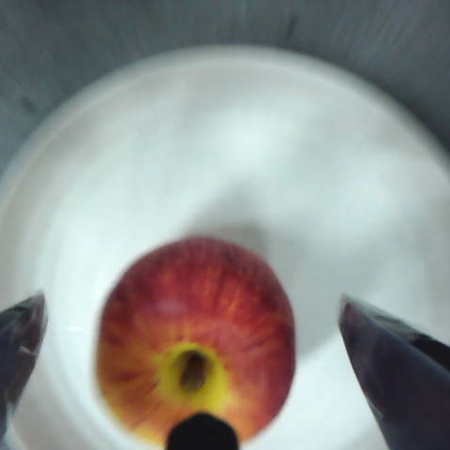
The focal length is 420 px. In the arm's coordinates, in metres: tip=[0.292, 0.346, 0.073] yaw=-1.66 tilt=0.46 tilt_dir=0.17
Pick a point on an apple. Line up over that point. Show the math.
Apple: pixel (196, 351)
Spot straight below the gripper: (195, 305)
Gap right in the image ≈ 0.001 m
Gap up in the image ≈ -0.012 m
Image right, in the arm's axes = (cos(yaw), sin(yaw)) = (cos(-1.66), sin(-1.66)) = (-0.089, -0.996)
Image up, in the arm's axes = (-sin(yaw), cos(yaw)) = (0.996, -0.089)
Move = gap right · image right + gap up · image up = 0.001 · (-0.089, -0.996) + (-0.012) · (0.996, -0.089) = (-0.012, 0.000) m
Goal = tip + move = (0.292, 0.346) + (-0.012, 0.000) = (0.280, 0.346) m
Distance to move = √((-0.012)² + 0.000²) = 0.012 m
Lined up to begin with (within 0.02 m)? 0.012 < 0.02, so yes
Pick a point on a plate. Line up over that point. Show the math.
Plate: pixel (263, 168)
Spot straight below the gripper: (195, 305)
Gap right in the image ≈ 0.023 m
Gap up in the image ≈ 0.052 m
Image right, in the arm's axes = (cos(yaw), sin(yaw)) = (cos(-1.66), sin(-1.66)) = (-0.089, -0.996)
Image up, in the arm's axes = (-sin(yaw), cos(yaw)) = (0.996, -0.089)
Move = gap right · image right + gap up · image up = 0.023 · (-0.089, -0.996) + 0.052 · (0.996, -0.089) = (0.050, -0.028) m
Goal = tip + move = (0.292, 0.346) + (0.050, -0.028) = (0.342, 0.318) m
Distance to move = √(0.050² + (-0.028)²) = 0.057 m
Lined up to begin with (within 0.02 m)? 0.057 ≥ 0.02, so no
